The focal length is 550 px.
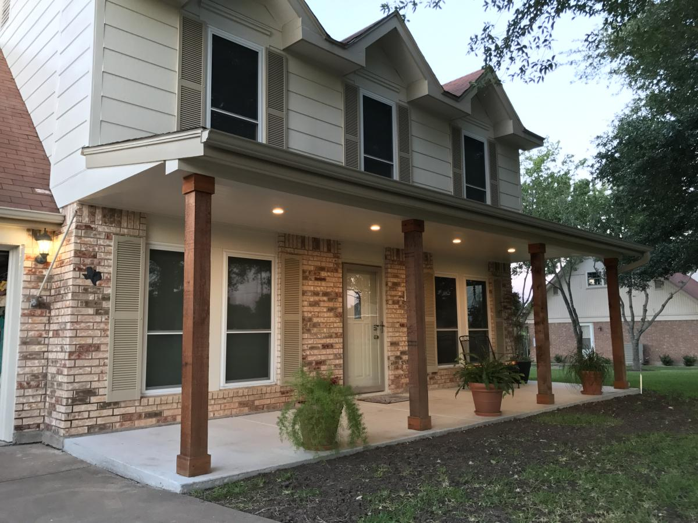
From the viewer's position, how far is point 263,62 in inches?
286

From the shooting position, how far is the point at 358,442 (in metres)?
5.44

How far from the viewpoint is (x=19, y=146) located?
6.64 m

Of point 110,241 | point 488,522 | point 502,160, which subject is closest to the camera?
point 488,522

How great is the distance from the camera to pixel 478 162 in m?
10.4

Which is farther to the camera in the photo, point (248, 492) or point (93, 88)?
point (93, 88)

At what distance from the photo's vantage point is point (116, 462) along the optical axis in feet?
15.1

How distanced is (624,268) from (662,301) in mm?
19787

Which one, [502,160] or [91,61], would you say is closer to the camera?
[91,61]

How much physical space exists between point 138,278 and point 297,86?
3.40 meters

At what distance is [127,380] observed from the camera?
19.5ft

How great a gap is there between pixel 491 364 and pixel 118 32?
5.96 meters

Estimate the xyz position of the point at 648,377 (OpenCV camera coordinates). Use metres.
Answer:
(7.94, 3.08, 14.48)

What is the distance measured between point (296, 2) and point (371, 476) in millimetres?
6069

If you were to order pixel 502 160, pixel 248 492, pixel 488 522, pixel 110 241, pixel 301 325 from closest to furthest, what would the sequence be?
1. pixel 488 522
2. pixel 248 492
3. pixel 110 241
4. pixel 301 325
5. pixel 502 160

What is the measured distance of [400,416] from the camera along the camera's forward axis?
22.9ft

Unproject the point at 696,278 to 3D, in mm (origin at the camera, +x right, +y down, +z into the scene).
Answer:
(19293, 953, 30297)

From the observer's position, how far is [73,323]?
5.62 meters

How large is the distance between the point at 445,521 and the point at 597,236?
6.85 meters

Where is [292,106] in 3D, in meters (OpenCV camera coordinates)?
(-0.78, -2.12, 7.48)

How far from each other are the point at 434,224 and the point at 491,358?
9.39 ft

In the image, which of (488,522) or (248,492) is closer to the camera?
(488,522)

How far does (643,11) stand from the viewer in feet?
22.6
